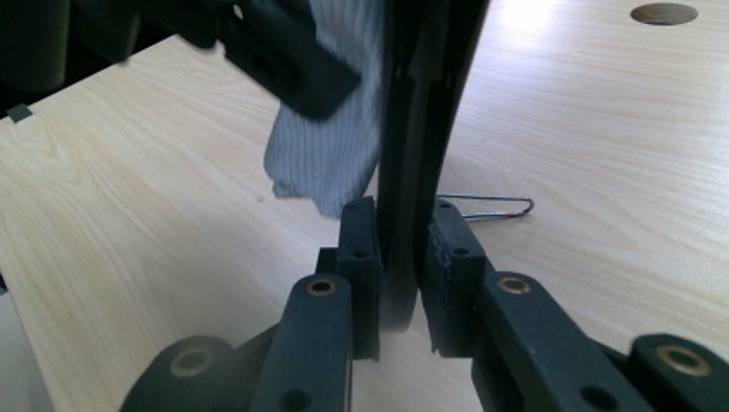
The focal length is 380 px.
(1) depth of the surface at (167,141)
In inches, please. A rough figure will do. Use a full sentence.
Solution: The surface at (167,141) has a depth from the camera of 13 inches.
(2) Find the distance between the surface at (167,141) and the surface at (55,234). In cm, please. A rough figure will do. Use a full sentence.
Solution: The direct distance between the surface at (167,141) and the surface at (55,234) works out to 11 centimetres.
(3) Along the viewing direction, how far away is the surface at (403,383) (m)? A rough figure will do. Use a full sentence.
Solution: The surface at (403,383) appears at a camera distance of 0.16 metres.
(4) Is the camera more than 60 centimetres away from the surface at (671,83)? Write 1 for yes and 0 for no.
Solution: 0
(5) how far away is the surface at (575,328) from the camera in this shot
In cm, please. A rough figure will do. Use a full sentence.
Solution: The z-distance from the camera to the surface at (575,328) is 6 centimetres.
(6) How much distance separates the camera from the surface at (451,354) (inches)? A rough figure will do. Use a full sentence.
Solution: The z-distance from the camera to the surface at (451,354) is 3 inches.
